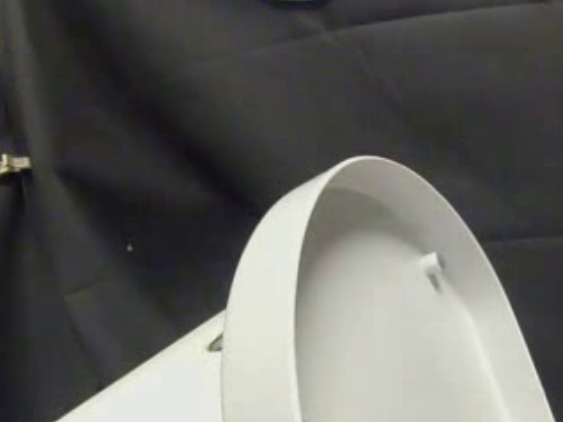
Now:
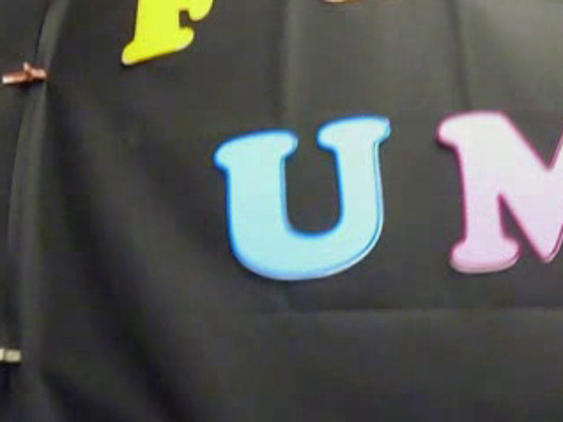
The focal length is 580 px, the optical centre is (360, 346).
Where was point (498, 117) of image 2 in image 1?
out of view
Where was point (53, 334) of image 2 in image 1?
[62, 128]
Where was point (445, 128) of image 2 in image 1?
out of view
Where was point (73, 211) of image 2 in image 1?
[62, 4]
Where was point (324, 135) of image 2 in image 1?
out of view
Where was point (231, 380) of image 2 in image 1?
[271, 123]
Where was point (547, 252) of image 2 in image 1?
out of view
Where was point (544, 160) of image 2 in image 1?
out of view
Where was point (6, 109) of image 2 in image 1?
out of view
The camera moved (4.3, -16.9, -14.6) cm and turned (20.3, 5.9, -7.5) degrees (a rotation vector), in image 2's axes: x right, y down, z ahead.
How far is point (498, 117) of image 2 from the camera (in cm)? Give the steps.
In image 1: out of view, so can't triangulate
Depth ≈ 95.7 cm
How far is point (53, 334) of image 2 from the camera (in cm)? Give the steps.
In image 1: (62, 128)
Lens distortion: too large to triangulate
Depth ≈ 111.6 cm
